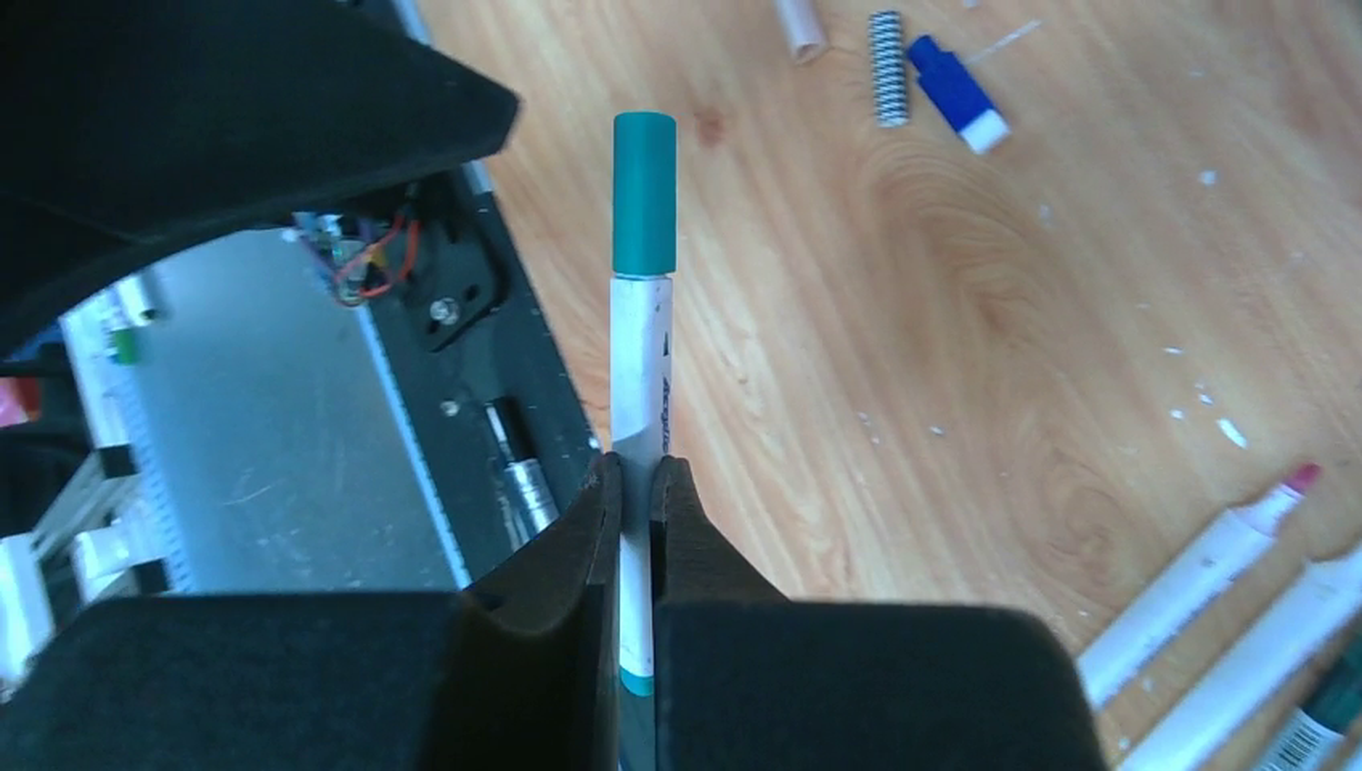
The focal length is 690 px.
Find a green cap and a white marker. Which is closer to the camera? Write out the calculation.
Green cap: pixel (644, 129), depth ≈ 12.9 cm
White marker: pixel (1317, 606), depth ≈ 17.7 cm
Comparison: 12.9 < 17.7
Answer: green cap
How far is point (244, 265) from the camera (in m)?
0.479
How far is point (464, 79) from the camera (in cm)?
13.7
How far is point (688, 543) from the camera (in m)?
0.094
